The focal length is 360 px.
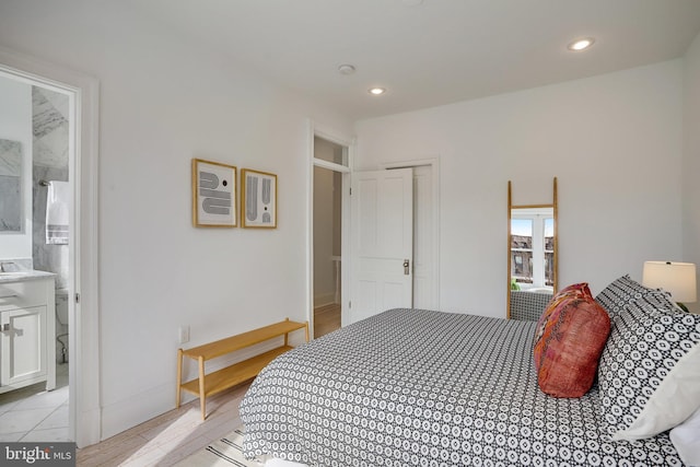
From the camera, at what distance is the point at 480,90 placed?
343 cm

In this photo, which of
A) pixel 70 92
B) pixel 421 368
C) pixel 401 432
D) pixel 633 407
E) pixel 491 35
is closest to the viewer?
pixel 633 407

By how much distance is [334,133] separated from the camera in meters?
4.08

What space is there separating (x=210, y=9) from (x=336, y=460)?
2553 millimetres

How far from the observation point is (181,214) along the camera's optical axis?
2557 millimetres

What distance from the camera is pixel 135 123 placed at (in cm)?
229

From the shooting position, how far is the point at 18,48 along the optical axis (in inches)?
71.1

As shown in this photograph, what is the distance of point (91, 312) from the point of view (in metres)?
2.07

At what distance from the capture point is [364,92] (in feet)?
11.6

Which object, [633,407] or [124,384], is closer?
[633,407]

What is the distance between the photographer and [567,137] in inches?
127

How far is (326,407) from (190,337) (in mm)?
1583

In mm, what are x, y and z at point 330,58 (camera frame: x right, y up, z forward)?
(-152, 1387, 2842)

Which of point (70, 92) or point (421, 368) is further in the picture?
point (70, 92)

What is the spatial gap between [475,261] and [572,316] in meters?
2.34

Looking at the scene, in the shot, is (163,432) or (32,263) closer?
(163,432)

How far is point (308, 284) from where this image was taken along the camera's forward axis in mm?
3723

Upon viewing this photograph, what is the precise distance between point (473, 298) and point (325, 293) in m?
3.14

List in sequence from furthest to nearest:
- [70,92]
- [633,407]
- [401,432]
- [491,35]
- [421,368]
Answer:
[491,35], [70,92], [421,368], [401,432], [633,407]

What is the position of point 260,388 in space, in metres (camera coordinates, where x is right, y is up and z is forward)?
(-0.42, -0.73, 1.69)

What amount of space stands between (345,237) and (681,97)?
333cm

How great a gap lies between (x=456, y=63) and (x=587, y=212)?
1.73 meters

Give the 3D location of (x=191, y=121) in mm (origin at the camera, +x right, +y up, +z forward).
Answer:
(-1155, 816, 2621)
